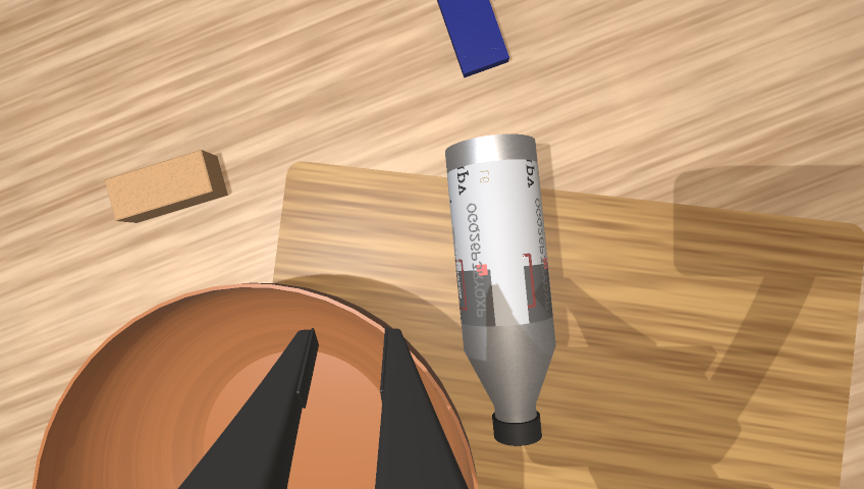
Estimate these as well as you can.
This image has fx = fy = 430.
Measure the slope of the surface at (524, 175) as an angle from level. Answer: about 34°
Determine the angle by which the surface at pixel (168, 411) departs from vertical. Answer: about 50°
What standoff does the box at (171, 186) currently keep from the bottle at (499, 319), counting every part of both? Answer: about 0.162 m
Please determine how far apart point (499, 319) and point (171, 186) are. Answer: about 0.239 m
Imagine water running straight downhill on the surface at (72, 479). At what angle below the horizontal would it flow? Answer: about 77°
